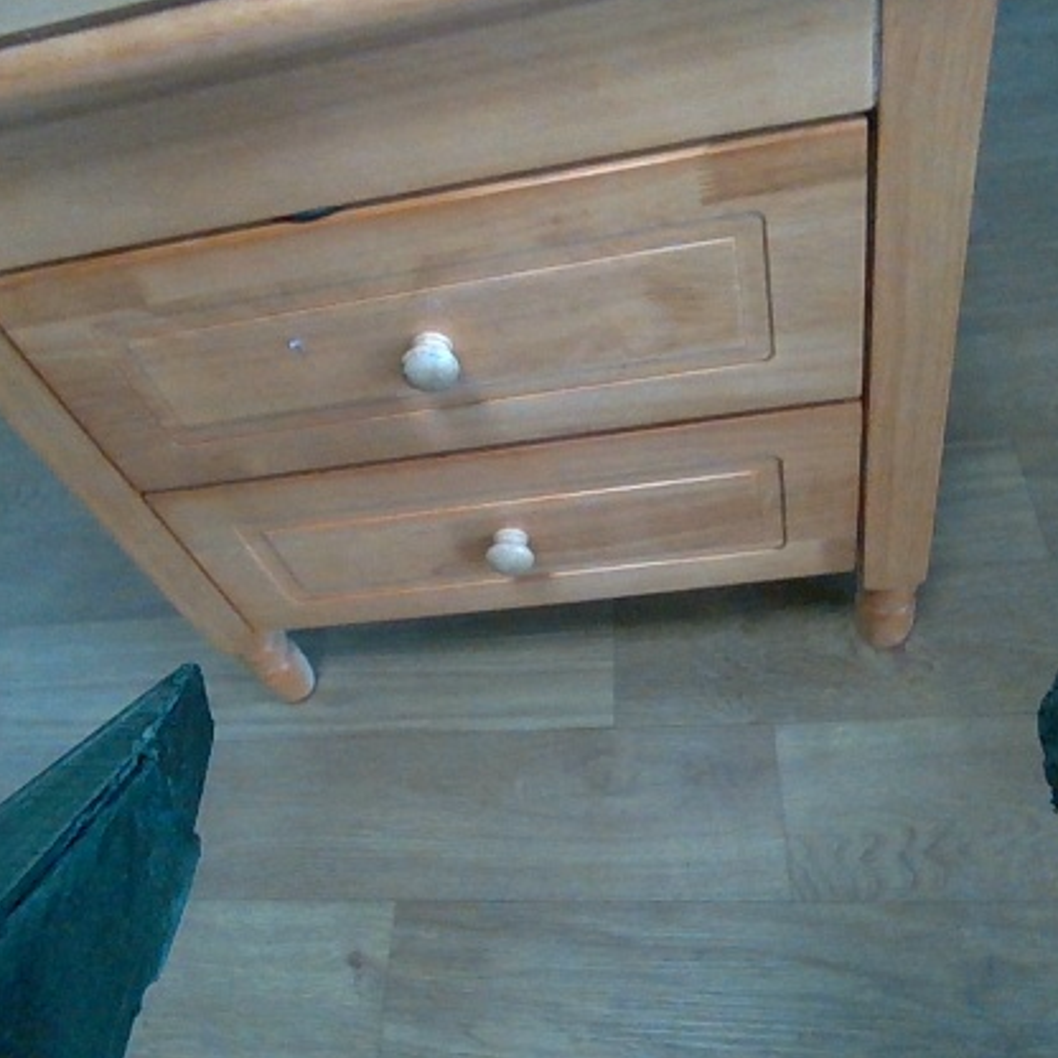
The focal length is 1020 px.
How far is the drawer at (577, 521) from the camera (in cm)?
56.3
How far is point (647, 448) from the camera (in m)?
0.493
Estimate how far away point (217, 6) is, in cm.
32.8
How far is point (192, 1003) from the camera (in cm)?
60.9
